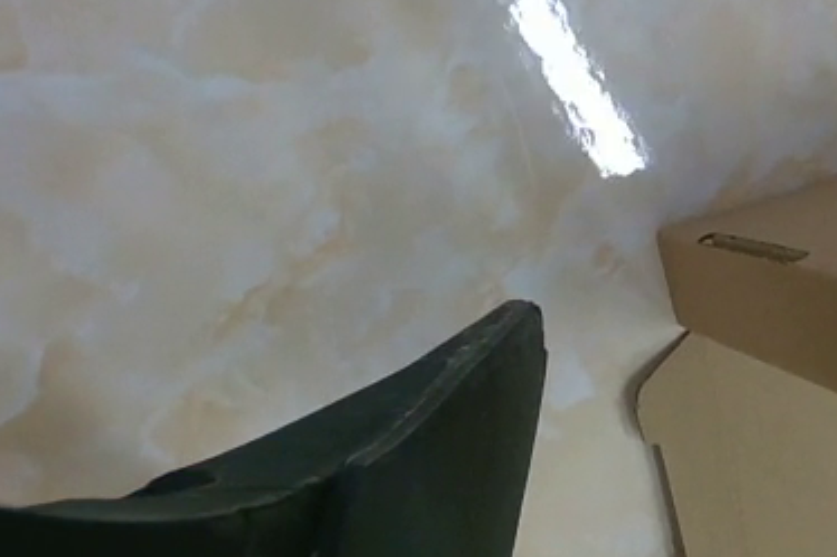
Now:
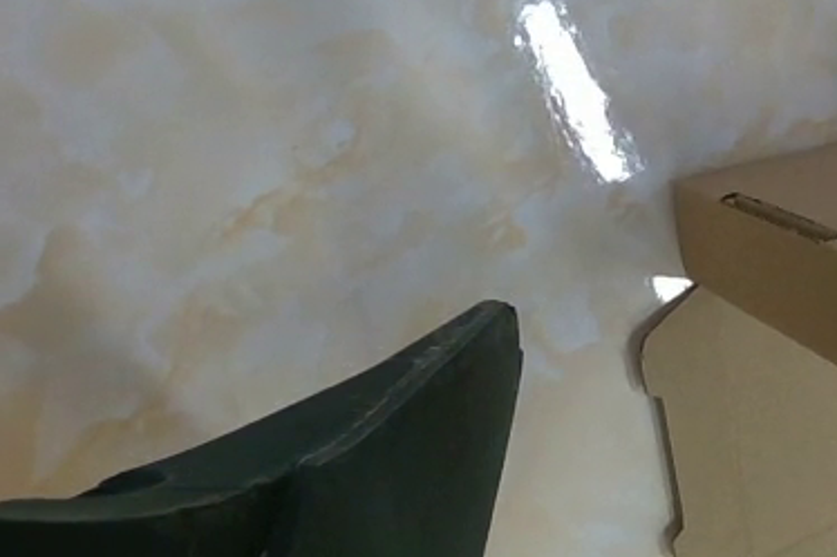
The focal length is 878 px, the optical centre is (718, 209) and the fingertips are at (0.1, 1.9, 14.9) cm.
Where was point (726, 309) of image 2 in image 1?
[718, 352]
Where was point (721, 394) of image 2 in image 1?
[718, 437]
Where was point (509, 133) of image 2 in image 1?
[492, 205]
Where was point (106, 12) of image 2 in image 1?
[85, 126]
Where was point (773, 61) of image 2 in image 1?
[751, 106]
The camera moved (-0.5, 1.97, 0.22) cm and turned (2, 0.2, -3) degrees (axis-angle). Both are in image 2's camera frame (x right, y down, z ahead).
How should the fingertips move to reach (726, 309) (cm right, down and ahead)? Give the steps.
Same point in image 1: (718, 352)
Lens distortion: small
Corrected for the turn = (718, 352) rotated by (-2, -0.2, 3) degrees = (707, 383)
Disparity in y = 383 - 309 = 74 px
Pixels from centre = 383 - 209 = 174 px
Depth = (focal length * move down - pixels from centre * move ahead) / disparity = (878 * 1.97 - 174 * 0.22) / 74 = (1729.66 - 38.28) / 74 = 1691.38 / 74 = 22.9 cm
Right of the camera = (x - centre x) * depth / focal length = (726 - 718) * 22.9 / 878 = 0.2 cm
Down from the camera = (y - centre y) * depth / focal length = (309 - 209) * 22.9 / 878 = 2.6 cm
Offset = (right, down, depth) - fingertips = (0.2, 2.6, 22.9) - (0.1, 1.9, 14.9) = (0.1, 0.7, 8.0) cm
Between the fingers? no
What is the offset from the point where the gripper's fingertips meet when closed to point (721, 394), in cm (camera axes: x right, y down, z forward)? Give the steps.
Same point in image 1: (718, 437)
Lens distortion: small
Corrected for the turn = (718, 437) rotated by (-2, -0.2, 3) degrees = (702, 470)
Disparity in y = 470 - 394 = 76 px
Pixels from centre = 470 - 209 = 261 px
Depth = (focal length * move down - pixels from centre * move ahead) / disparity = (878 * 1.97 - 261 * 0.22) / 76 = (1729.66 - 57.42) / 76 = 1672.24 / 76 = 22.0 cm
Right of the camera = (x - centre x) * depth / focal length = (721 - 718) * 22.0 / 878 = 0.1 cm
Down from the camera = (y - centre y) * depth / focal length = (394 - 209) * 22.0 / 878 = 4.6 cm
Offset = (right, down, depth) - fingertips = (0.1, 4.6, 22.0) - (0.1, 1.9, 14.9) = (0.0, 2.7, 7.1) cm
Between the fingers? no
